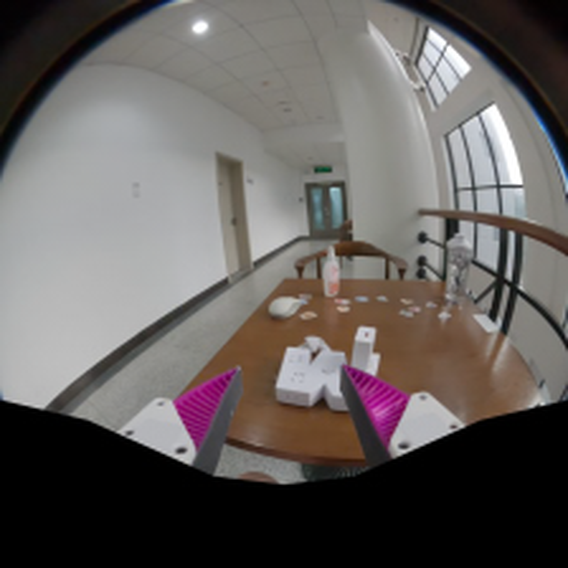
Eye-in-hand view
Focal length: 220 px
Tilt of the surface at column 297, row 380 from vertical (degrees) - 88°
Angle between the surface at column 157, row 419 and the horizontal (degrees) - 15°
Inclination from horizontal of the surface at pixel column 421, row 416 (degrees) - 14°
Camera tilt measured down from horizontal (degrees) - 18°
